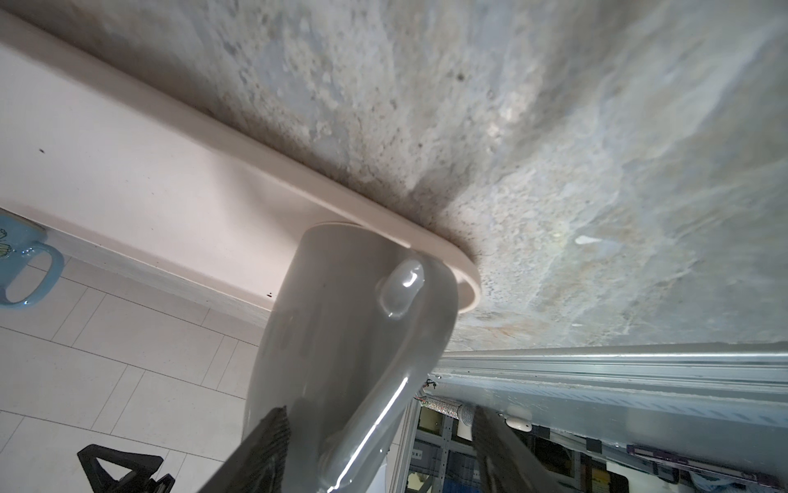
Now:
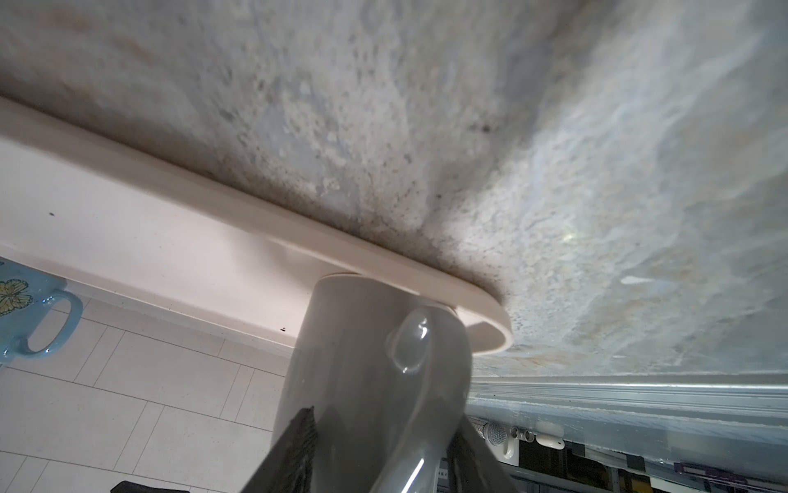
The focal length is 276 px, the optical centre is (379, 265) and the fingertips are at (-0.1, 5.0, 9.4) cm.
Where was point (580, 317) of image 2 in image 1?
[543, 281]
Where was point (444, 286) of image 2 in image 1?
[426, 240]
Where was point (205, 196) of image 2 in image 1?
[205, 129]
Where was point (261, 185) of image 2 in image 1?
[258, 127]
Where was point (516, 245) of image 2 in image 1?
[486, 200]
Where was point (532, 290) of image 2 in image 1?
[501, 250]
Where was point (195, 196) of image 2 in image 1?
[195, 128]
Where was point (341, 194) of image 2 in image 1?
[332, 139]
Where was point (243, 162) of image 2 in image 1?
[243, 100]
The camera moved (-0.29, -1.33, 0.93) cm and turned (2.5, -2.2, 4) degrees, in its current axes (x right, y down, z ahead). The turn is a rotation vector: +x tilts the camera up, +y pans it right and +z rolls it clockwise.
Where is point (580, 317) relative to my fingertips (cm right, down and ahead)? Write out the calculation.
Same point in image 1: (543, 281)
Lens distortion: small
Corrected for the turn = (543, 281) rotated by (-2.5, 2.2, -4) degrees = (559, 281)
Disparity in y = 281 − 317 = -36 px
Pixels from centre = 281 − 265 = 16 px
Depth = (focal length × move down − pixels from centre × move ahead) ÷ disparity = (276 × (-1.33) − 16 × 0.93) ÷ (-36) = (-367.08 − 14.88) ÷ (-36) = -381.96 ÷ (-36) = 10.6 cm
Right of the camera = (x − centre x) × depth ÷ focal length = (580 − 379) × 10.6 ÷ 276 = 7.7 cm
Down from the camera = (y − centre y) × depth ÷ focal length = (317 − 265) × 10.6 ÷ 276 = 2.0 cm
From the fingertips = (right, down, depth) − fingertips = (7.7, 2.0, 10.6) − (-0.1, 5.0, 9.4) = (7.8, -3.0, 1.2) cm
Between the fingers? no
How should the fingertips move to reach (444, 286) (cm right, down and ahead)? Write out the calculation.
Same point in image 1: (426, 240)
Lens distortion: small
Corrected for the turn = (426, 240) rotated by (-2.5, 2.2, -4) degrees = (435, 248)
Disparity in y = 248 − 286 = -38 px
Pixels from centre = 248 − 265 = -17 px
Depth = (focal length × move down − pixels from centre × move ahead) ÷ disparity = (276 × (-1.33) − (-17) × 0.93) ÷ (-38) = (-367.08 − (-15.81)) ÷ (-38) = -351.27 ÷ (-38) = 9.2 cm
Right of the camera = (x − centre x) × depth ÷ focal length = (444 − 379) × 9.2 ÷ 276 = 2.2 cm
Down from the camera = (y − centre y) × depth ÷ focal length = (286 − 265) × 9.2 ÷ 276 = 0.7 cm
From the fingertips = (right, down, depth) − fingertips = (2.2, 0.7, 9.2) − (-0.1, 5.0, 9.4) = (2.3, -4.3, -0.2) cm
Between the fingers? no
